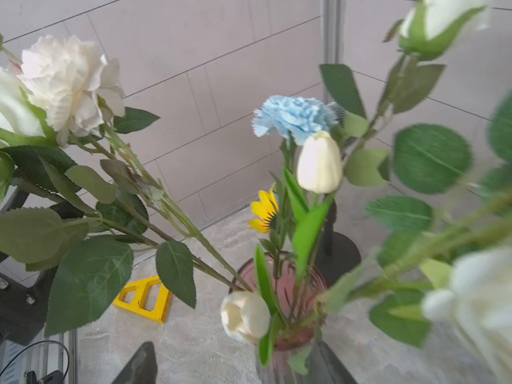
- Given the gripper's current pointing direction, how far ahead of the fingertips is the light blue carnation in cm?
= 16.3
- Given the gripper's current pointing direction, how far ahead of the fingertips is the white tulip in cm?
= 13.5
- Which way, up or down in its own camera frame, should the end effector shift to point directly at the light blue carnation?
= up
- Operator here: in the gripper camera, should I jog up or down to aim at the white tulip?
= up
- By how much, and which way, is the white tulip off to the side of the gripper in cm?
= 6.3 right
